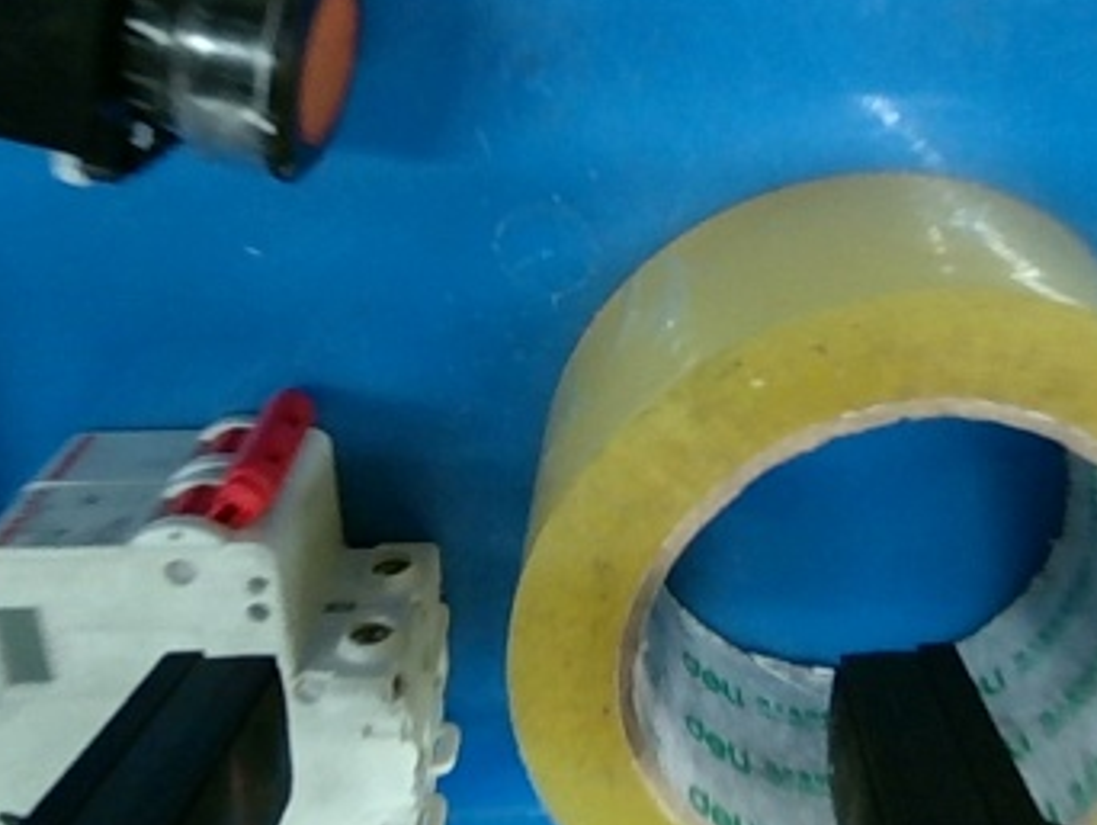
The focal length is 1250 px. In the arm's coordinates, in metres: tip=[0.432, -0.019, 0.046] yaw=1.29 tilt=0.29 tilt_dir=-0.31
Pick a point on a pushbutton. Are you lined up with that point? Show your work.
Pushbutton: pixel (133, 43)
Going straight down, the gripper lands at: (561, 714)
Error right in the image ≈ -0.052 m
Error up in the image ≈ 0.086 m
Image right, in the arm's axes = (cos(yaw), sin(yaw)) = (cos(1.29), sin(1.29)) = (0.277, 0.961)
Image up, in the arm's axes = (-sin(yaw), cos(yaw)) = (-0.961, 0.277)
Move = error right * image right + error up * image up = -0.052 * (0.277, 0.961) + 0.086 * (-0.961, 0.277) = (-0.097, -0.026) m
Target = tip + move = (0.432, -0.019) + (-0.097, -0.026) = (0.335, -0.045) m
Length of the move = sqrt((-0.097)^2 + (-0.026)^2) = 0.100 m
Lined up (within 0.02 m)? 0.100 >= 0.02, so no
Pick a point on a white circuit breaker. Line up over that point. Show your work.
White circuit breaker: pixel (117, 595)
Going straight down, the gripper lands at: (561, 714)
Error right in the image ≈ -0.064 m
Error up in the image ≈ 0.009 m
Image right, in the arm's axes = (cos(yaw), sin(yaw)) = (cos(1.29), sin(1.29)) = (0.277, 0.961)
Image up, in the arm's axes = (-sin(yaw), cos(yaw)) = (-0.961, 0.277)
Move = error right * image right + error up * image up = -0.064 * (0.277, 0.961) + 0.009 * (-0.961, 0.277) = (-0.026, -0.059) m
Target = tip + move = (0.432, -0.019) + (-0.026, -0.059) = (0.406, -0.078) m
Length of the move = sqrt((-0.026)^2 + (-0.059)^2) = 0.064 m
Lined up before the move (within 0.02 m)? 0.064 >= 0.02, so no
